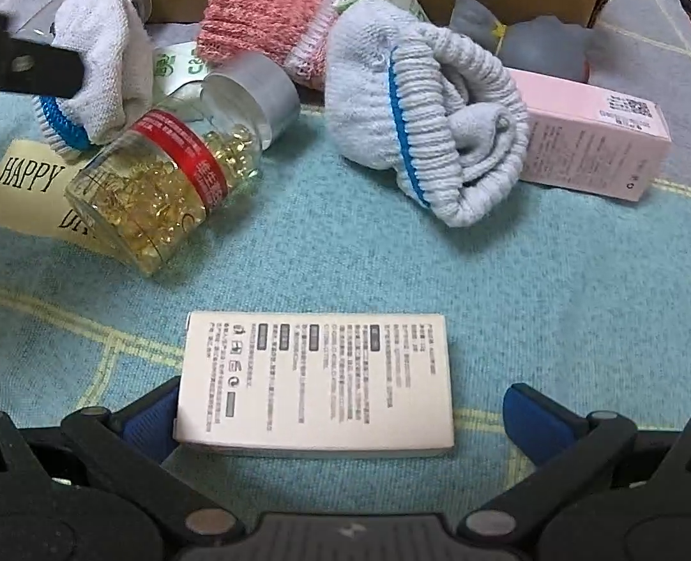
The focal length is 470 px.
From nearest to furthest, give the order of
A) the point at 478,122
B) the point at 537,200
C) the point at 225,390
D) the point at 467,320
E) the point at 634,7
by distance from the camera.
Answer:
1. the point at 225,390
2. the point at 478,122
3. the point at 467,320
4. the point at 537,200
5. the point at 634,7

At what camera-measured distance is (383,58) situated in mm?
152

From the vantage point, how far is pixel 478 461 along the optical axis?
0.464 ft

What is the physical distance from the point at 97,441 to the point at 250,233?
0.117 m

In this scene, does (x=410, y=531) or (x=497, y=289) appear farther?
(x=497, y=289)

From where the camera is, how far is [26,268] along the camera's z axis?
17.2cm

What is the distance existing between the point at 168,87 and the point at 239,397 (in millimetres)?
152

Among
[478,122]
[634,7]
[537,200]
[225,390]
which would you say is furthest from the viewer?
[634,7]

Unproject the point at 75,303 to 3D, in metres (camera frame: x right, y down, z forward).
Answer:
(-0.106, 0.009, 0.165)

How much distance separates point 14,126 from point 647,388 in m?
0.338

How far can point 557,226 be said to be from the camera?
0.598 feet

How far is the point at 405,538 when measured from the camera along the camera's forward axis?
0.054m

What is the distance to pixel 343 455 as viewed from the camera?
0.441 feet

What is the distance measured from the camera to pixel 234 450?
12.3 centimetres

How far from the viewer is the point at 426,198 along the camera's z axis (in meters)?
0.155

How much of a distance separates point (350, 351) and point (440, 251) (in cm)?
6.4

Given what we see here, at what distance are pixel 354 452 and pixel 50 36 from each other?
23.4 cm

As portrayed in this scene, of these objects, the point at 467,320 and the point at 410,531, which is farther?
the point at 467,320

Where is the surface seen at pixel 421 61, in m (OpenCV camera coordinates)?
(0.024, -0.068, 0.135)

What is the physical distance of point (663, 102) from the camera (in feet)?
0.753

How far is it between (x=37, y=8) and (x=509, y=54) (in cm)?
35.8

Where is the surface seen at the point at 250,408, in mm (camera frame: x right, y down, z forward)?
(-25, 34, 122)

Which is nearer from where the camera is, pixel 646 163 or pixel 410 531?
pixel 410 531
